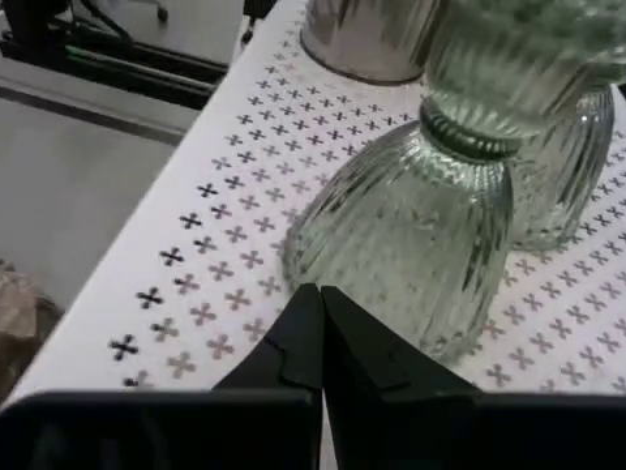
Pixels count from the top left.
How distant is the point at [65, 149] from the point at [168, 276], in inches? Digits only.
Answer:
66.6
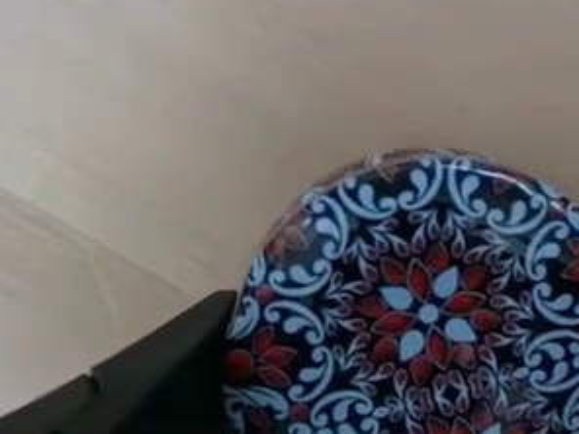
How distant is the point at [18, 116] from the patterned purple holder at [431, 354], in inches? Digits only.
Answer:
3.1
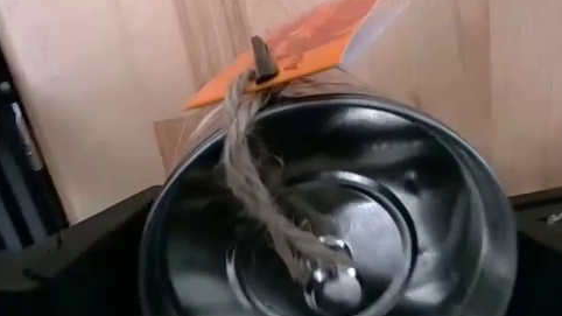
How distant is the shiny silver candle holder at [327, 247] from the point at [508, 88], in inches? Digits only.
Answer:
5.0
